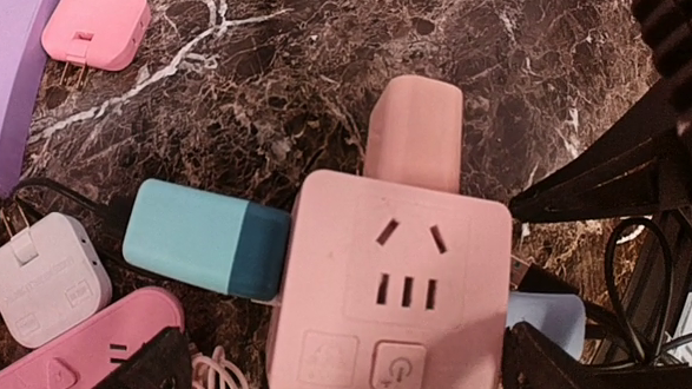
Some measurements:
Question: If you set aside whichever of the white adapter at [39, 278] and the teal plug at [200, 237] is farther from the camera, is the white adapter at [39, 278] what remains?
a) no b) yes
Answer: a

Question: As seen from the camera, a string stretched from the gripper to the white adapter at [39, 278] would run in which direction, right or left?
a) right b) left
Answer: b

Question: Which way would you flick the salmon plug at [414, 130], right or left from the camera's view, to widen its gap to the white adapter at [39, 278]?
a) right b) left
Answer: a

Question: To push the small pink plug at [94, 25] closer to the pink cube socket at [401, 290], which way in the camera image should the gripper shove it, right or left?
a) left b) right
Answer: b

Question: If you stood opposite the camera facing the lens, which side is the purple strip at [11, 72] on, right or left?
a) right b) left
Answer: a

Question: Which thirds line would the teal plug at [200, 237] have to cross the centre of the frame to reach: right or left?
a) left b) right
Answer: b

